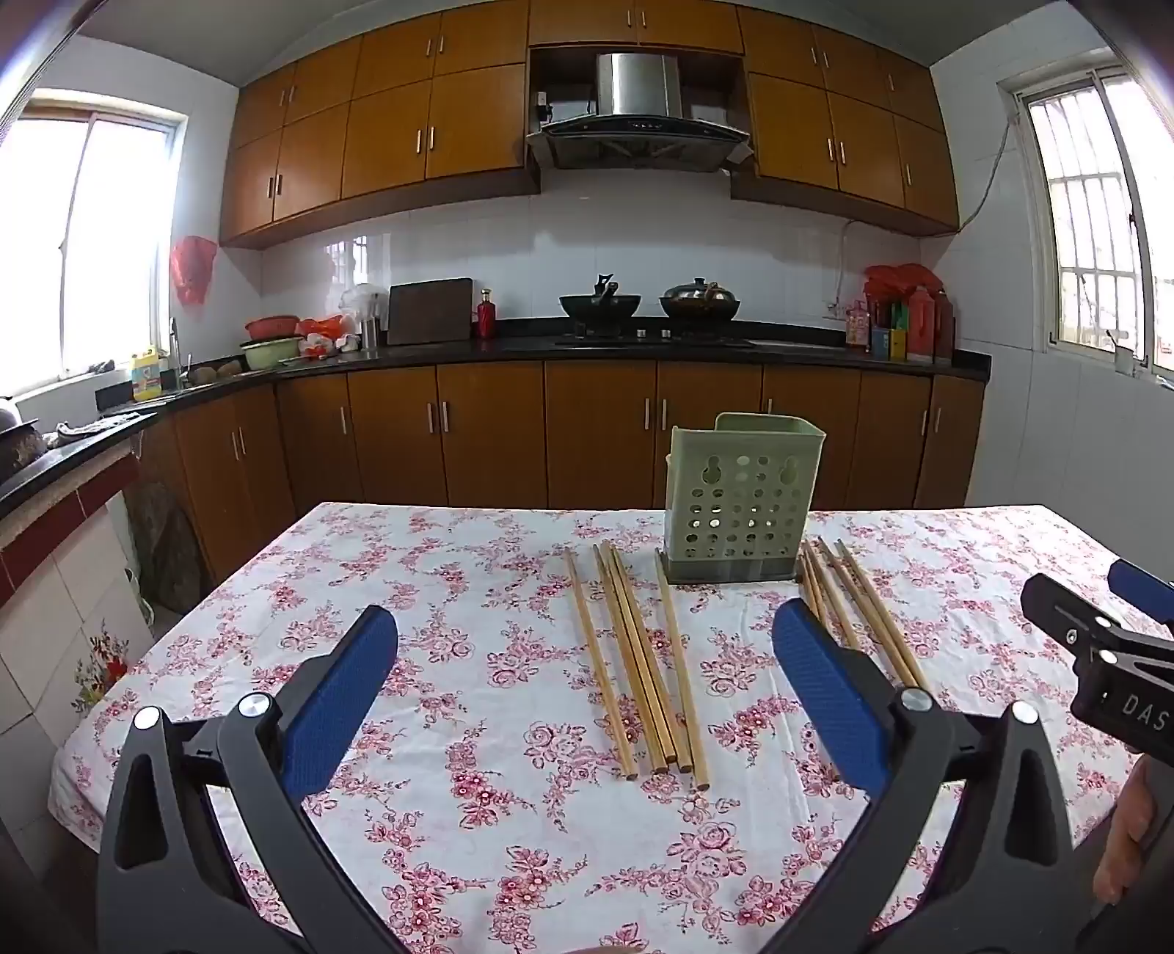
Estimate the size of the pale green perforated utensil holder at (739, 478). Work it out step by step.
True size ≈ 15.3 cm
Edges: (740, 581), (748, 413)
Apparent size = √((748 − 740)² + (581 − 413)²) = 168 px
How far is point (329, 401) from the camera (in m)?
1.518
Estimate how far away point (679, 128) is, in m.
1.265
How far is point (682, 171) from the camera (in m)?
1.693
